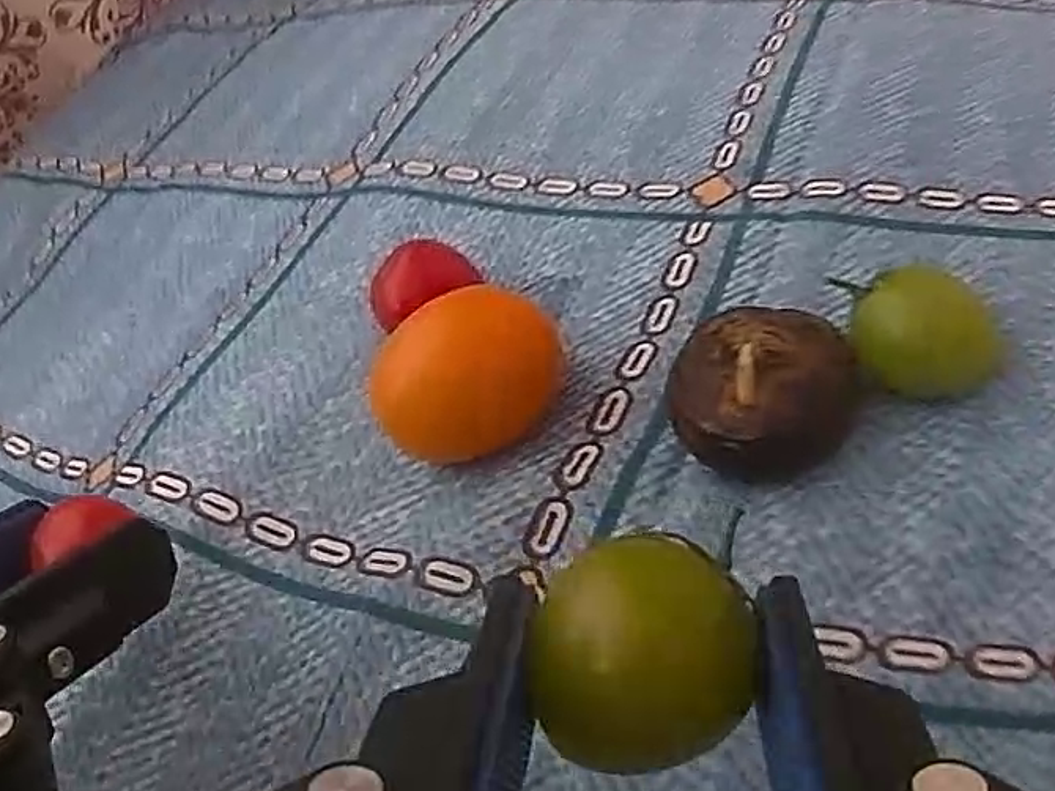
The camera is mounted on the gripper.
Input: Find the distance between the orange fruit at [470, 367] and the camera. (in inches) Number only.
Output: 7.8
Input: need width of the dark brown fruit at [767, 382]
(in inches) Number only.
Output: 1.5
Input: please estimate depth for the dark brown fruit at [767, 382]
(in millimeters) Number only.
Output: 185
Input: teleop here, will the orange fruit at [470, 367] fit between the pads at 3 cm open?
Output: nope
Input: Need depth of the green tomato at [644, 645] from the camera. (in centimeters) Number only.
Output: 11.3
